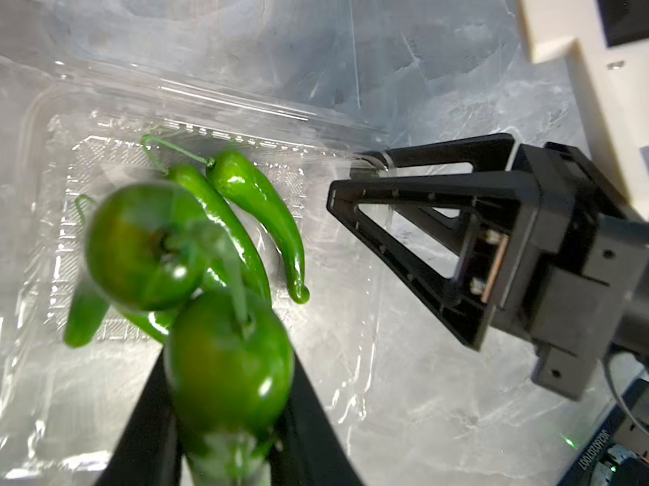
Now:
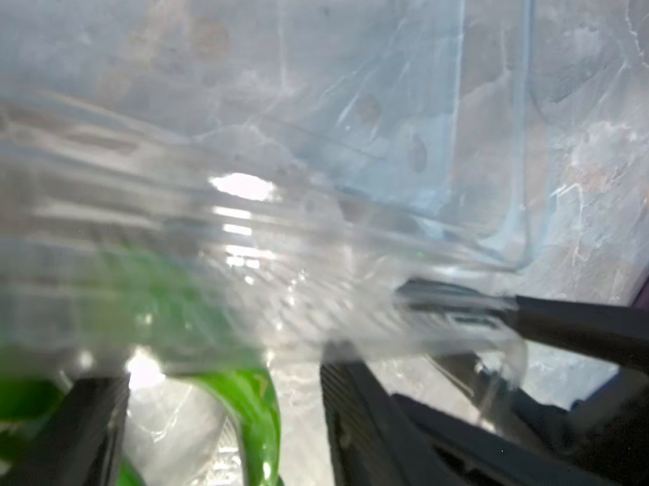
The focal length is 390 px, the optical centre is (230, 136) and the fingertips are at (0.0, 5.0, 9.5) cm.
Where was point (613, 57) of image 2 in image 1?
[508, 38]
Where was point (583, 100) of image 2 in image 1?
[490, 69]
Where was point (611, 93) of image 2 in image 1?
[517, 61]
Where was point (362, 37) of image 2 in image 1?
[312, 55]
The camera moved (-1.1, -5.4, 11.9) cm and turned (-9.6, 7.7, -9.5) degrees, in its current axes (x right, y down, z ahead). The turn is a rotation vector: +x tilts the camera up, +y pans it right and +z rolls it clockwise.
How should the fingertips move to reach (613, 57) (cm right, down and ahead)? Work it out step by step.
Same point in image 1: (508, 38)
Lens distortion: small
With the camera's turn undone = (508, 38) rotated by (9.6, -7.7, 9.5) degrees = (463, 19)
Disparity in x = 463 - 613 = -150 px
Pixels from centre = 463 - 230 = 233 px
Depth = (focal length · move right - pixels from centre · move ahead) / disparity = (390 · (-1.1) - 233 · 11.9) / (-150) = (-429 - 2772.7) / (-150) = -3201.7 / (-150) = 21.3 cm
Right of the camera ≈ 21.0 cm
Down from the camera ≈ -4.0 cm
Offset = (right, down, depth) - fingertips = (21.0, -4.0, 21.3) - (0.0, 5.0, 9.5) = (21.0, -9.0, 11.8) cm
Between the fingers? no
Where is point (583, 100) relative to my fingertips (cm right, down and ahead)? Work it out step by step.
Same point in image 1: (490, 69)
Lens distortion: small
With the camera's turn undone = (490, 69) rotated by (9.6, -7.7, 9.5) degrees = (439, 46)
Disparity in x = 439 - 583 = -144 px
Pixels from centre = 439 - 230 = 209 px
Depth = (focal length · move right - pixels from centre · move ahead) / disparity = (390 · (-1.1) - 209 · 11.9) / (-144) = (-429 - 2487.1) / (-144) = -2916.1 / (-144) = 20.3 cm
Right of the camera ≈ 18.4 cm
Down from the camera ≈ -1.7 cm
Offset = (right, down, depth) - fingertips = (18.4, -1.7, 20.3) - (0.0, 5.0, 9.5) = (18.4, -6.7, 10.8) cm
Between the fingers? no
